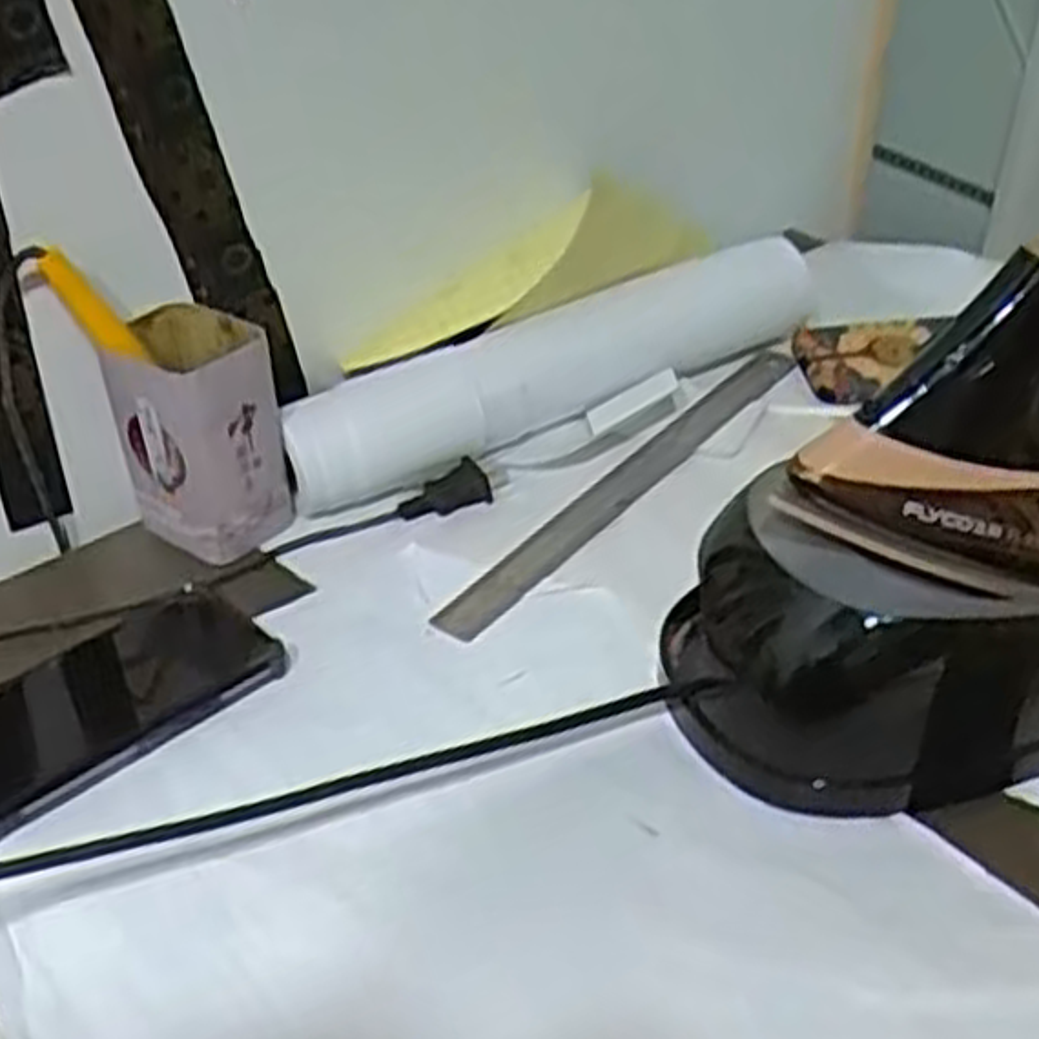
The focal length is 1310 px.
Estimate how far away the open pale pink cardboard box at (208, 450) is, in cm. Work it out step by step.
Edge pixels: (170, 304), (237, 561)
Physical size ≈ 14.0 cm
Size in pixels = √((237 − 170)² + (561 − 304)²) = 266 px
Distance from the camera = focal length × physical size ÷ size in pixels = 1310 × 14.0 ÷ 266 = 68.9 cm
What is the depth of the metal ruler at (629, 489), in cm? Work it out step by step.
Edge pixels: (446, 633), (785, 353)
Physical size ≈ 24.7 cm
Size in pixels = √((785 − 446)² + (633 − 353)²) = 440 px
Distance from the camera = focal length × physical size ÷ size in pixels = 1310 × 24.7 ÷ 440 = 73.5 cm
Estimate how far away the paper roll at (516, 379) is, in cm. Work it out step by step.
Edge pixels: (292, 465), (811, 280)
Physical size ≈ 32.2 cm
Size in pixels = √((811 − 292)² + (465 − 280)²) = 551 px
Distance from the camera = focal length × physical size ÷ size in pixels = 1310 × 32.2 ÷ 551 = 76.6 cm
